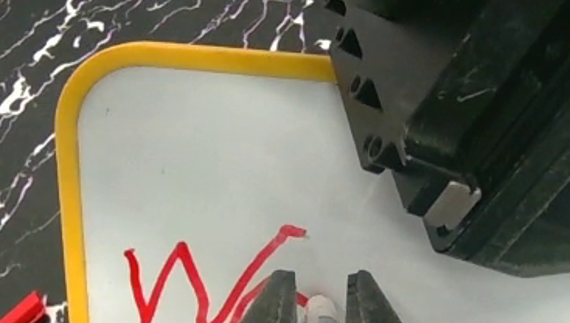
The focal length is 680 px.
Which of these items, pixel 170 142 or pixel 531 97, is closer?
pixel 531 97

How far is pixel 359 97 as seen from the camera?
12.8cm

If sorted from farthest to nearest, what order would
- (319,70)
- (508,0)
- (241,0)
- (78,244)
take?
(241,0)
(78,244)
(319,70)
(508,0)

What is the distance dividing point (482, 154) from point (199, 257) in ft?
0.310

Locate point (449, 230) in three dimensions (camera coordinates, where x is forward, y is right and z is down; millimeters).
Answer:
(113, 28, 12)

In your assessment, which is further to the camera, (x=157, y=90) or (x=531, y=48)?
(x=157, y=90)

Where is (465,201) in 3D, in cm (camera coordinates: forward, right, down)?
(10.6, 2.9, 0.6)

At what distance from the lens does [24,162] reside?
1.548 feet

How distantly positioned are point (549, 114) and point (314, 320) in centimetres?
6.0

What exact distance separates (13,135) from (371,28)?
414 millimetres

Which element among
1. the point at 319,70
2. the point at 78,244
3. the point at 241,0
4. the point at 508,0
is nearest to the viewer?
the point at 508,0

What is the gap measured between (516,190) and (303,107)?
0.072m

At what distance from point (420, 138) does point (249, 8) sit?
1.454 feet

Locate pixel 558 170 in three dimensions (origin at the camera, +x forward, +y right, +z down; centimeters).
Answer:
(10.4, 4.3, 0.1)

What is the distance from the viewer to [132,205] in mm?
181

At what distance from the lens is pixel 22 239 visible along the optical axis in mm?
435

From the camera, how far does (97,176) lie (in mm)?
181

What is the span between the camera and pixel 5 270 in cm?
42.4

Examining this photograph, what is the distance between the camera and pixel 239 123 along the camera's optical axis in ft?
0.562

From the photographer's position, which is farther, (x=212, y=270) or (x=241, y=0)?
(x=241, y=0)

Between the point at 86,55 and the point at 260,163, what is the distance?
0.387 metres

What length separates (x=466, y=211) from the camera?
0.108 m

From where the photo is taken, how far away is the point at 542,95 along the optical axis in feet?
0.331
